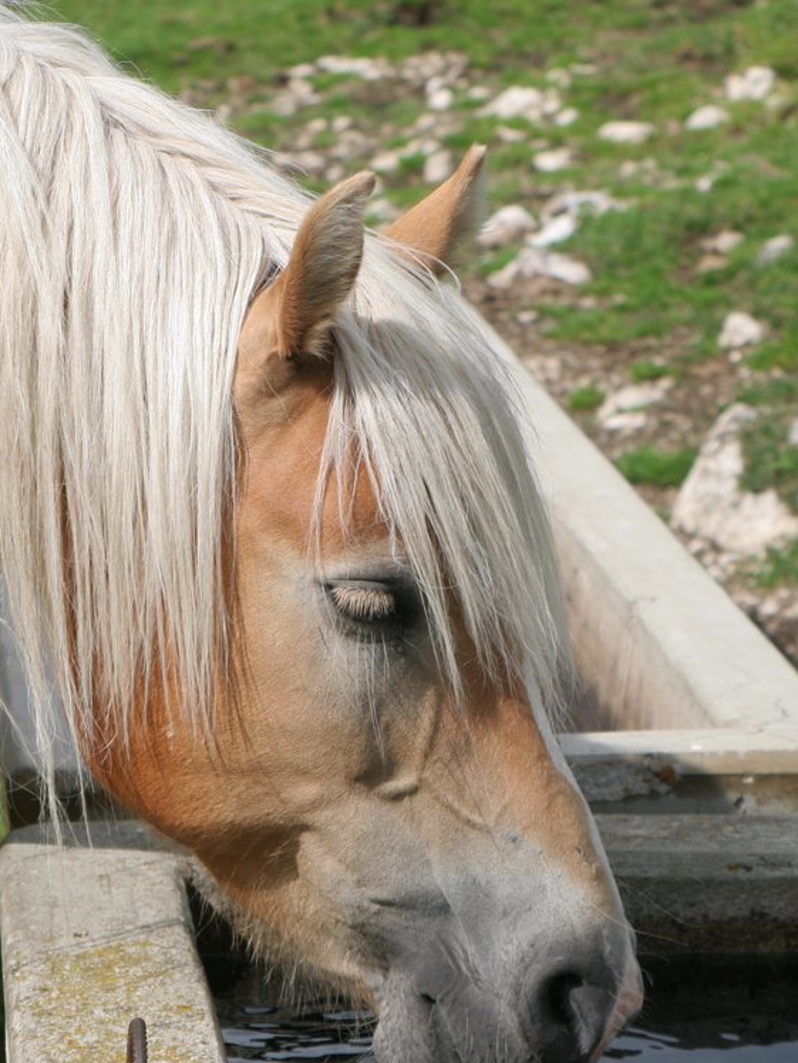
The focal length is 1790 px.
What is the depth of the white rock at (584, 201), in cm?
797.1
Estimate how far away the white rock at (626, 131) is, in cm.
901.6
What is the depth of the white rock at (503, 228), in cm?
788.3
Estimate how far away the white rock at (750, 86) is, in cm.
930.5
